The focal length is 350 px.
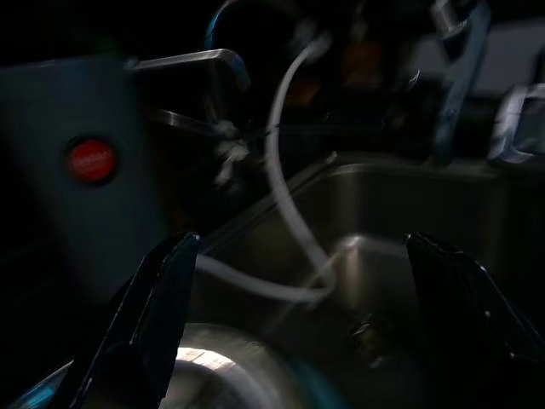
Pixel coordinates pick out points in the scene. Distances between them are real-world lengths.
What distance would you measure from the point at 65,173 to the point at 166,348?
28.3 centimetres

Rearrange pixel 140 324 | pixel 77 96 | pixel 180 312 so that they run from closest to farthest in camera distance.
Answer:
pixel 140 324, pixel 180 312, pixel 77 96

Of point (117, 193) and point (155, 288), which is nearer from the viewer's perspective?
point (155, 288)

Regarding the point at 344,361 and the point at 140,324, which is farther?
the point at 344,361

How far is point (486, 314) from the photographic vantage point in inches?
2.62

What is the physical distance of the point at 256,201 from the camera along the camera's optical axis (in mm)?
593

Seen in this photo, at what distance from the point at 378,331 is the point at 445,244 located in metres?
0.569

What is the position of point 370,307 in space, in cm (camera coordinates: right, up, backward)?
(18.4, -20.4, -65.1)

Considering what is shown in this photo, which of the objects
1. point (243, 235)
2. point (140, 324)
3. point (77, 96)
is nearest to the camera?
point (140, 324)

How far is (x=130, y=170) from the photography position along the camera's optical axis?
341 millimetres

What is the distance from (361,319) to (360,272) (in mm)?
116

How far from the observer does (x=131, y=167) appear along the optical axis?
340 mm

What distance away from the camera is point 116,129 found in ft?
1.051

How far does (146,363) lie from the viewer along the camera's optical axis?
0.066 meters

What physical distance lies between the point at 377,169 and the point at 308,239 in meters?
0.334

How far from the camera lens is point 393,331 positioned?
23.70 inches

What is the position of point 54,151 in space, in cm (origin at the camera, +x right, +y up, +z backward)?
(-18.8, 4.2, -29.2)

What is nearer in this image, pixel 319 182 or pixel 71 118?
pixel 71 118

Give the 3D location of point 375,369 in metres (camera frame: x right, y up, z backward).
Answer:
(0.162, -0.271, -0.545)

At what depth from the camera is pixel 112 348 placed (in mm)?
62

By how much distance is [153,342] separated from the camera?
70 millimetres

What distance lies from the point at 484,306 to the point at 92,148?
32.1 centimetres

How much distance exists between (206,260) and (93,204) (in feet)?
0.644
